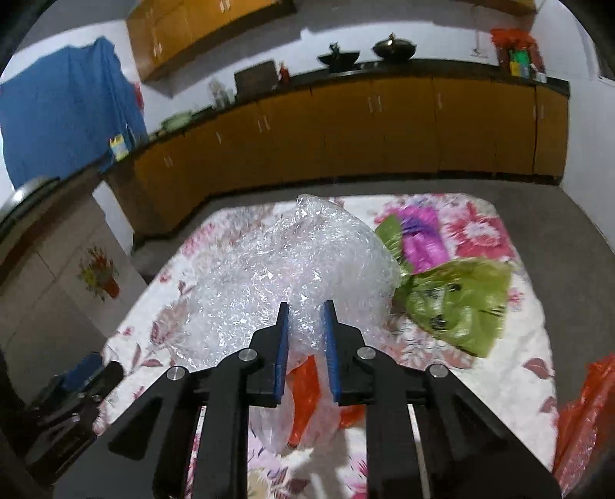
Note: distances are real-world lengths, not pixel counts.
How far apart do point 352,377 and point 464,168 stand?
1678mm

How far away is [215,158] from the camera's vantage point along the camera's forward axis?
171.9cm

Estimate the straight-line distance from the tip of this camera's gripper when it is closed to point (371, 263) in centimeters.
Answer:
5.6

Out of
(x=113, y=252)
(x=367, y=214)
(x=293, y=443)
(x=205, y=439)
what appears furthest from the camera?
(x=113, y=252)

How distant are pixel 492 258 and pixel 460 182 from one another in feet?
4.631

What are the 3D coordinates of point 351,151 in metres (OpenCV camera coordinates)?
(0.293, -0.635, 1.432)

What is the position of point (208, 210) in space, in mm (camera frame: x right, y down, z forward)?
(-820, -322, 1852)

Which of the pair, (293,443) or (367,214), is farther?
(367,214)

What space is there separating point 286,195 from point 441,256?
1.562m

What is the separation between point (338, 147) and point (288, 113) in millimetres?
405

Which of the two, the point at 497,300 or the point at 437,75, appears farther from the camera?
the point at 437,75

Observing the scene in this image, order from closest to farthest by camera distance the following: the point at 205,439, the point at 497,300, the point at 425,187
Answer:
the point at 205,439 < the point at 497,300 < the point at 425,187

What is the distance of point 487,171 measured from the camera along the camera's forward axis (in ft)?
3.921

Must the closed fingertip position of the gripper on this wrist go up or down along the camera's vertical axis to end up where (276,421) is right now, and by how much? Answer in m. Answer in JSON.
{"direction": "down", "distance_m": 0.083}

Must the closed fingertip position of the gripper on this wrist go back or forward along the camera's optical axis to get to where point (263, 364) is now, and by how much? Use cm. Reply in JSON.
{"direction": "back", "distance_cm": 5.4}

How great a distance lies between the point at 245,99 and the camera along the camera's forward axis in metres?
1.366

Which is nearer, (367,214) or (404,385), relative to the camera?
(404,385)

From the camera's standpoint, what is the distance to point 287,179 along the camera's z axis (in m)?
1.694

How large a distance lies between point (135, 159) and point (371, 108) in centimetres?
159.0

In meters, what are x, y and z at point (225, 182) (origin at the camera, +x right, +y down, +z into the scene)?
(-0.683, -0.559, 1.847)

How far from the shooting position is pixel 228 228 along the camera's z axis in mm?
418

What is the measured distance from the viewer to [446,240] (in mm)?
259

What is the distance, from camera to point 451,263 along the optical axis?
0.186 m

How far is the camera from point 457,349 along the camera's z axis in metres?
0.158

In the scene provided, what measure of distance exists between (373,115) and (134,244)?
7.127 feet

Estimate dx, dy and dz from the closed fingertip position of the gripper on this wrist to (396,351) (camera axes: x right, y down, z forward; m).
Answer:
(0.075, 0.050, 0.048)

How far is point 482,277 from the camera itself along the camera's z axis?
0.552 feet
